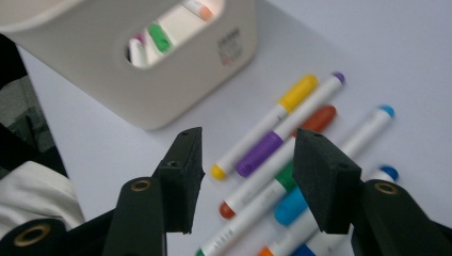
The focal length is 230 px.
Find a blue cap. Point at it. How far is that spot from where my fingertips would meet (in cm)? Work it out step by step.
Where the fingertips would meet: at (244, 141), depth ≈ 11.2 cm
Blue cap: at (292, 206), depth ≈ 17.9 cm
Ahead = object depth - fingertip depth = 17.9 - 11.2 = 6.7 cm
Right of the fingertips ≈ 4.3 cm
Down from the fingertips ≈ 5.4 cm
Distance = √(ahead² + right² + down²) = √(6.7² + 4.3² + 5.4²) = 9.6 cm
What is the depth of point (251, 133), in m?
0.212
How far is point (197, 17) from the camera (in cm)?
30.3
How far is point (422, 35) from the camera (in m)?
0.231
